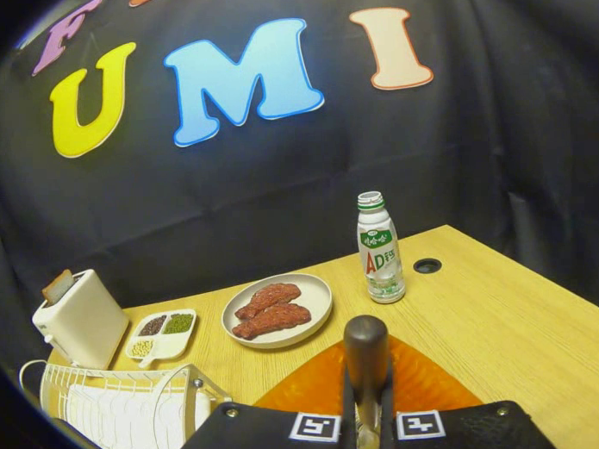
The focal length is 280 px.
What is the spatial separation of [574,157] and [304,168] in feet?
2.173

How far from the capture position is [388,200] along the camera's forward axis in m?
0.676

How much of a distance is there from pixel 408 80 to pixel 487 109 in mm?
267

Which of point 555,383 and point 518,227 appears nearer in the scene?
point 555,383

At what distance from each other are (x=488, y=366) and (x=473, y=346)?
0.043 m

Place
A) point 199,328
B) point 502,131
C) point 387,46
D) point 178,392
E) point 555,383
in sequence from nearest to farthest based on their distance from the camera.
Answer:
point 555,383 → point 178,392 → point 199,328 → point 387,46 → point 502,131

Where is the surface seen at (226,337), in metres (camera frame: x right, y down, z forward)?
(-0.142, 0.224, 0.458)

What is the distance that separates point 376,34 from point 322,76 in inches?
8.12

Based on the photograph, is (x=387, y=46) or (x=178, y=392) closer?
(x=178, y=392)

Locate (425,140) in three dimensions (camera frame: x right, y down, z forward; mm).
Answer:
(308, -249, 636)

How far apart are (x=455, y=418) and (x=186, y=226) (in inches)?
26.85

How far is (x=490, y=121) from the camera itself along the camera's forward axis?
0.625 m

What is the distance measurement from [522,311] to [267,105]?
67.4cm

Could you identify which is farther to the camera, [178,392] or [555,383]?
[178,392]

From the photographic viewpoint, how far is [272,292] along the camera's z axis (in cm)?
53.0

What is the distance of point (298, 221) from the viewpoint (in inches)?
26.55

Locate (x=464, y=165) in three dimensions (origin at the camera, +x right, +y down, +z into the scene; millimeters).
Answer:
(440, -193, 661)

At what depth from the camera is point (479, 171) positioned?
0.670 metres

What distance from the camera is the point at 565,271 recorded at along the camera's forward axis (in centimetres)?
49.8

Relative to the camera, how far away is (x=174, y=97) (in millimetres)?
570

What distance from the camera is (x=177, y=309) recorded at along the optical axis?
1.958 feet

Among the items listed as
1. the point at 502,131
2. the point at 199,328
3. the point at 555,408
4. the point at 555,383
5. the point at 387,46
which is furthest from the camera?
the point at 502,131

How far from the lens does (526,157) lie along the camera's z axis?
0.565 metres
